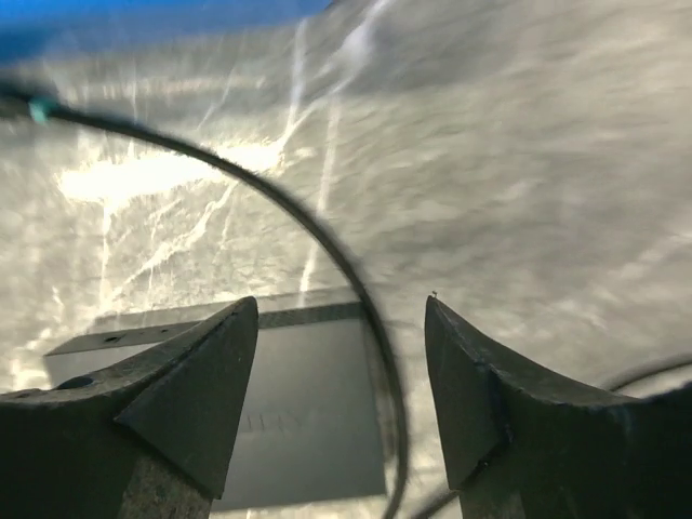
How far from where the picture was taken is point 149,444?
7.4 cm

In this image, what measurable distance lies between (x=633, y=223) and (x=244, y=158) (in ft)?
0.64

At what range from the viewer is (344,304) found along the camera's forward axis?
0.730 feet

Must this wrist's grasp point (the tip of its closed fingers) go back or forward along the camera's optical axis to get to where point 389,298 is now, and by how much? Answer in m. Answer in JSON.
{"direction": "forward", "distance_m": 0.073}

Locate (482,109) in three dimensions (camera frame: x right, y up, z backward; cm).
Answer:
(6.1, 7.0, -20.2)

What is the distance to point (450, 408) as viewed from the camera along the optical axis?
0.11m

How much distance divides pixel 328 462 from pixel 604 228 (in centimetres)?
18.2

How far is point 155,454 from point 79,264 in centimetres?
18.5

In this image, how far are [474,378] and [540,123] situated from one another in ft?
0.52

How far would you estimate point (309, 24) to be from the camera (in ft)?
0.64

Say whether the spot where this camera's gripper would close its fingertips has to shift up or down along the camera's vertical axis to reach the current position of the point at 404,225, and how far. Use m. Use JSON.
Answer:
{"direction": "up", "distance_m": 0.034}

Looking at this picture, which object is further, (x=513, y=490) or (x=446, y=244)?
(x=446, y=244)

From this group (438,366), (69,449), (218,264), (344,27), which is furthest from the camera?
(218,264)

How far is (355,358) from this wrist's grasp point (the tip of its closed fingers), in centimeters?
6.0

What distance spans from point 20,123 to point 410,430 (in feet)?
0.84

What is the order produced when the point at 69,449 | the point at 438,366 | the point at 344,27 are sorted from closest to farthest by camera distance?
the point at 69,449 < the point at 438,366 < the point at 344,27

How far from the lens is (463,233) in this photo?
0.703ft

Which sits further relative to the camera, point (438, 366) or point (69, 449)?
point (438, 366)

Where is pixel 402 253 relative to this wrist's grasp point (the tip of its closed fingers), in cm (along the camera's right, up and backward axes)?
(3.0, 2.0, -6.8)

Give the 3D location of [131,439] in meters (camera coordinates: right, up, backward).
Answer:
(-0.036, -0.030, -0.068)

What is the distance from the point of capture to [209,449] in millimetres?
104

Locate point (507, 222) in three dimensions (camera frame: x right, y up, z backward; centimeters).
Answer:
(7.7, 1.7, -21.3)

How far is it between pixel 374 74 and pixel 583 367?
18.7 centimetres

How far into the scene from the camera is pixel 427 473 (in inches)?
9.56

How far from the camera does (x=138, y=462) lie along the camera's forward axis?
71mm

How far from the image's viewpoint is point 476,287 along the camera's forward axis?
22.0cm
